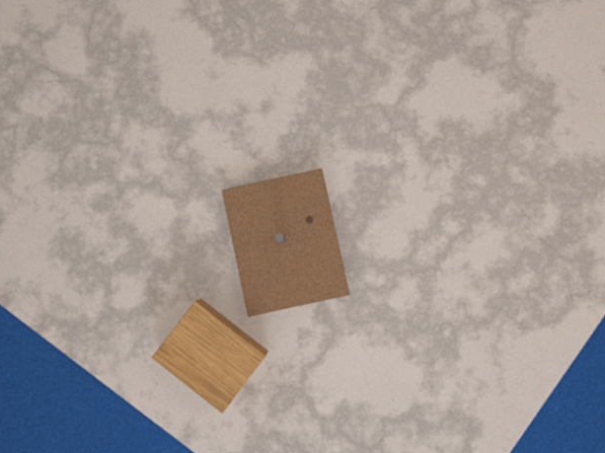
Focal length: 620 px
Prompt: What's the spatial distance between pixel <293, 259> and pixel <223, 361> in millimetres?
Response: 118

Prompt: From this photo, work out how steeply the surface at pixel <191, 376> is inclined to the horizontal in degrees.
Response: 0

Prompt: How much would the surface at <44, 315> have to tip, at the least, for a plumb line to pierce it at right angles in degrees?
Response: 0

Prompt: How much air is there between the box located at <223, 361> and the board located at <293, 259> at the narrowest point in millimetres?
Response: 15

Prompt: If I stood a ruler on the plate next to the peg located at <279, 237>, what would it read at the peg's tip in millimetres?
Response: 56

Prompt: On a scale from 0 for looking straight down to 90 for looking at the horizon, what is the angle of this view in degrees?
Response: 4

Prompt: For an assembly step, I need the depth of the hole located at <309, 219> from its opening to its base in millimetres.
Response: 4

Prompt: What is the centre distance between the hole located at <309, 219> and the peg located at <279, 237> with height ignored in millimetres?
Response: 33

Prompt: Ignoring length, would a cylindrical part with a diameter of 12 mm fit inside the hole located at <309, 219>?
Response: no

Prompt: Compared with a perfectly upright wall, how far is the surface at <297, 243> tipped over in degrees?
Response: 90

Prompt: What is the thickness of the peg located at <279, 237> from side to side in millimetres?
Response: 8

